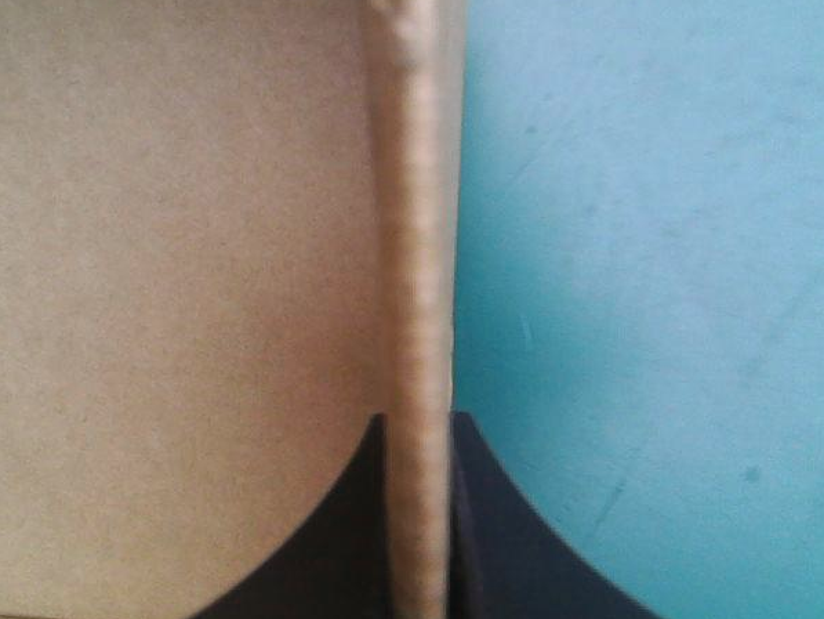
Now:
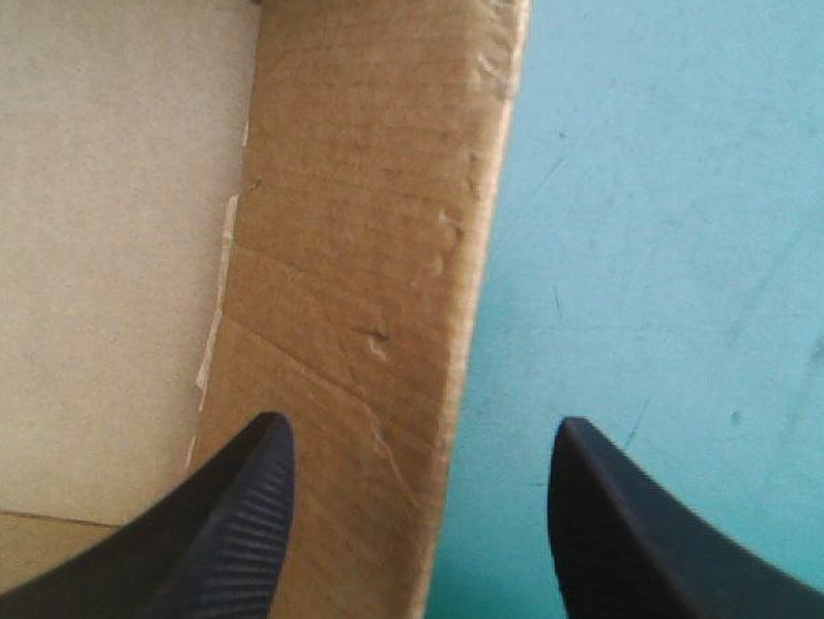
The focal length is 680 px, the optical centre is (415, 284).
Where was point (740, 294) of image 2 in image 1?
[761, 324]
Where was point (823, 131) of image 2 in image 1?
out of view
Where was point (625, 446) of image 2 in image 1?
[608, 506]
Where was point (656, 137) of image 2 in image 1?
[650, 127]
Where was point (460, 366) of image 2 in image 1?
moved
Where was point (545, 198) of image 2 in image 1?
[509, 204]
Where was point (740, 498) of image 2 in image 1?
[758, 571]
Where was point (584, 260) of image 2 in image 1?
[558, 279]
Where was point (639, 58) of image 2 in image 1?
[628, 27]
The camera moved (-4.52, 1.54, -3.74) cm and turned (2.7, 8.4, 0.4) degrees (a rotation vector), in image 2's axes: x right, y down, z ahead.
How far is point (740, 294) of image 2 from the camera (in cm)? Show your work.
In image 1: (761, 324)
Lens distortion: small
Corrected for the turn = (761, 324) rotated by (-2.7, -8.4, -0.4) degrees = (645, 351)
Parallax in x = 645 − 740 = -95 px
Pixels from centre = 645 − 415 = 230 px
Depth = (focal length × move right − pixels from centre × move ahead) ÷ parallax = (680 × (-4.52) − 230 × (-3.74)) ÷ (-95) = (-3073.6 − (-860.2)) ÷ (-95) = -2213.4 ÷ (-95) = 23.3 cm
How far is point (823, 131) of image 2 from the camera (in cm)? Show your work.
In image 1: out of view, so can't triangulate
Depth by eye ≈ 23.0 cm
